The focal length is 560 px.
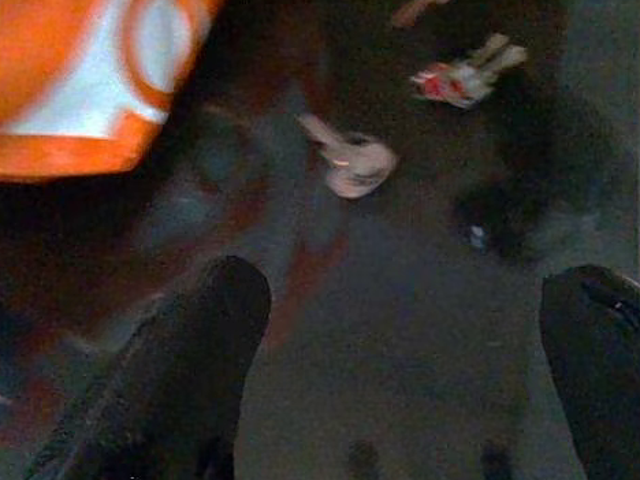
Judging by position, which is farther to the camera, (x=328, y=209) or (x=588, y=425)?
(x=328, y=209)

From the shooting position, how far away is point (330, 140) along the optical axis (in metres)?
0.240

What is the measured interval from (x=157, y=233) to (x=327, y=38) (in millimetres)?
122

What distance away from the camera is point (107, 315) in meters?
0.228

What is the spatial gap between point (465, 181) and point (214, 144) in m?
0.113

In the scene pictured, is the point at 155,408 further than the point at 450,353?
No

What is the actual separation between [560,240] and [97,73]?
0.184 metres

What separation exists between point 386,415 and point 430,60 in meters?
0.156

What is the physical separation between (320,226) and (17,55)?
0.394 ft

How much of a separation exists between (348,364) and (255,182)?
89 millimetres

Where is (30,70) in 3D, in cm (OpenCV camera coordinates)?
(-9.9, -5.8, 19.7)

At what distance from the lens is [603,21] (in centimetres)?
24.0

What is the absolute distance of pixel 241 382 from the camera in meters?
0.087

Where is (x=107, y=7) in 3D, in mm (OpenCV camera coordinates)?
(-78, -85, 209)

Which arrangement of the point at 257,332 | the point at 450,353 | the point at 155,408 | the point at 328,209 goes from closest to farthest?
the point at 155,408, the point at 257,332, the point at 450,353, the point at 328,209

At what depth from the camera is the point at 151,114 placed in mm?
240

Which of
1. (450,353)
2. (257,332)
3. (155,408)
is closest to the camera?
(155,408)

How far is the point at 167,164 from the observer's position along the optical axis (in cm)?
25.5

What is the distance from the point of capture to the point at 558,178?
0.211m

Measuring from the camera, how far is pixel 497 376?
18.5 centimetres

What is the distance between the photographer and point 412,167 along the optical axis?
0.226 m

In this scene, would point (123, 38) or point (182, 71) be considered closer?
point (123, 38)

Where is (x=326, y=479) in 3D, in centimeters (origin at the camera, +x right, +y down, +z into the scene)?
(0.2, 8.0, 18.4)
